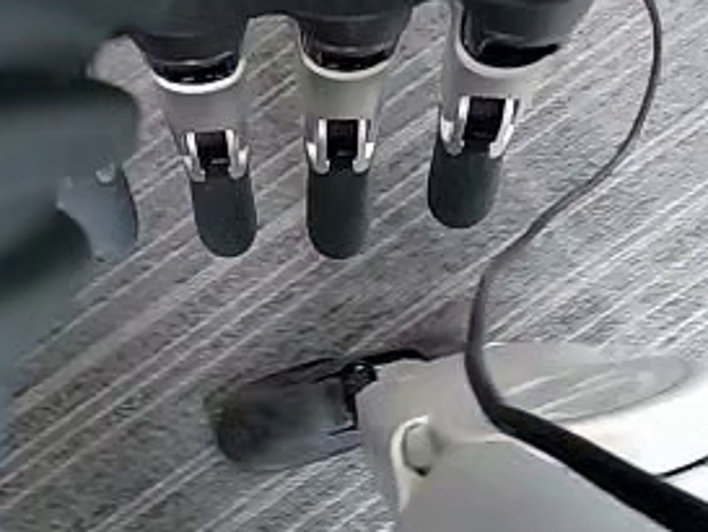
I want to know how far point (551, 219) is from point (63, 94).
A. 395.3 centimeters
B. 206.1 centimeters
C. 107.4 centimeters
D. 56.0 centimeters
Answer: D
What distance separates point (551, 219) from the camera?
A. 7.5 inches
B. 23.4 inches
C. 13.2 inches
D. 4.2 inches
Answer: B
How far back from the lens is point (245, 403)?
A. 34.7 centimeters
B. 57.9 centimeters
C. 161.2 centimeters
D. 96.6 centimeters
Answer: B
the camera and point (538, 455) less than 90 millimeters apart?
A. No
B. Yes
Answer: A
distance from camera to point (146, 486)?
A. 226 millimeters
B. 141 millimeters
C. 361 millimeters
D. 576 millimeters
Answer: D
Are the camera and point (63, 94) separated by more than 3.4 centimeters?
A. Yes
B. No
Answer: A
